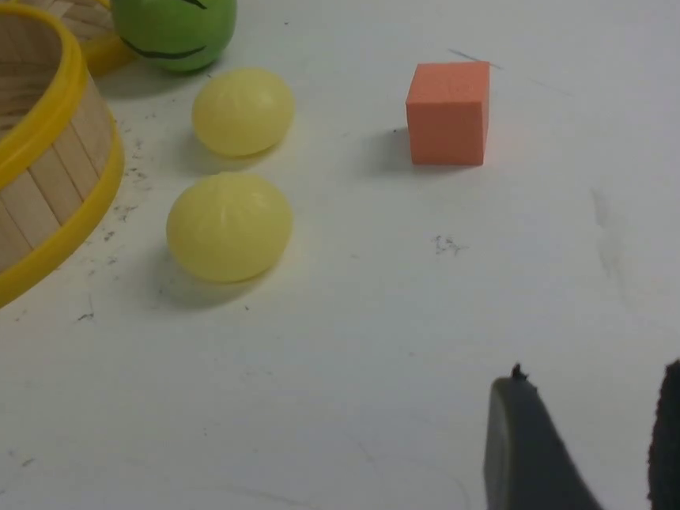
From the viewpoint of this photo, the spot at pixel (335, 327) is 0.29 m away.
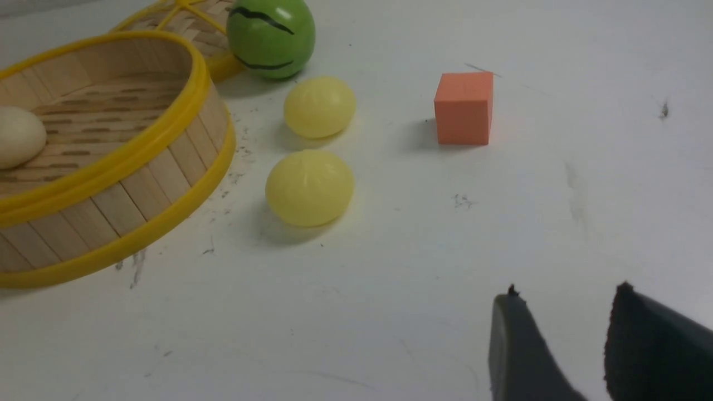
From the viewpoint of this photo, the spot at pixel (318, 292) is 0.28 m away.
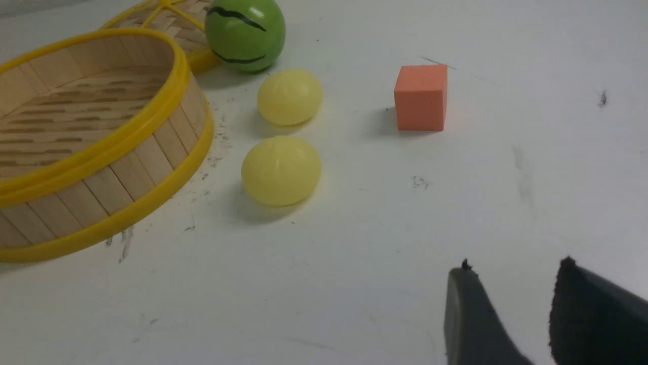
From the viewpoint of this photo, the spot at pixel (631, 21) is 0.40 m away.
